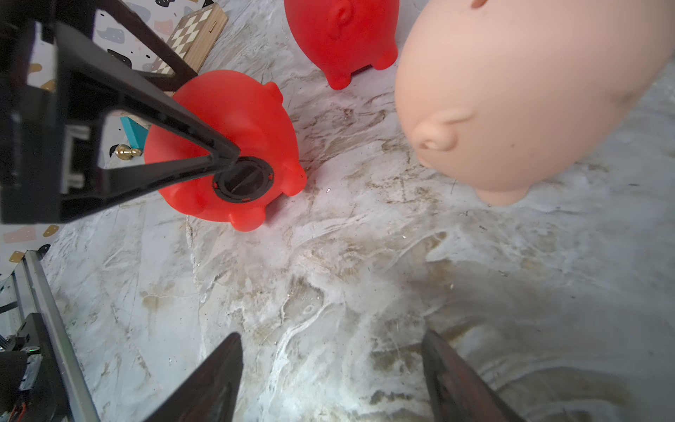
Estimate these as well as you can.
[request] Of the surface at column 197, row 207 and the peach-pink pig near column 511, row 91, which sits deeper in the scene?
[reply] the surface at column 197, row 207
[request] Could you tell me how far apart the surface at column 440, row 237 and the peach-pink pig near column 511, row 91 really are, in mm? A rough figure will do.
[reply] 91 mm
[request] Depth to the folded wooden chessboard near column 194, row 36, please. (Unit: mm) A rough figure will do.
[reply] 427 mm
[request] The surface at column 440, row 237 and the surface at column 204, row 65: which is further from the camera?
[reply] the surface at column 204, row 65
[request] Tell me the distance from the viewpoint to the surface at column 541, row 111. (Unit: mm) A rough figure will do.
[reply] 84 mm
